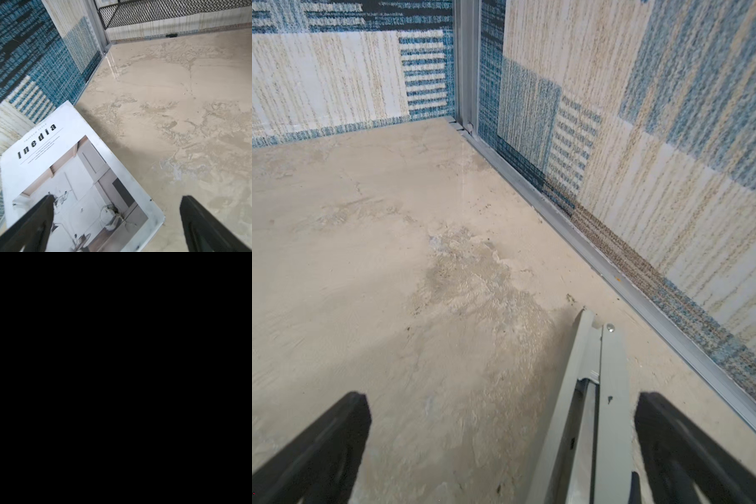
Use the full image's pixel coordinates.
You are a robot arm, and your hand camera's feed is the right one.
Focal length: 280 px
1. I need to center on the grey stapler near x=595, y=393. Shift left or right? Answer in JSON.
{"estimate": "right"}
2. Robot self-check: advance 5 in in gripper direction; still short of the grey stapler near x=595, y=393? Answer in JSON.
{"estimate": false}
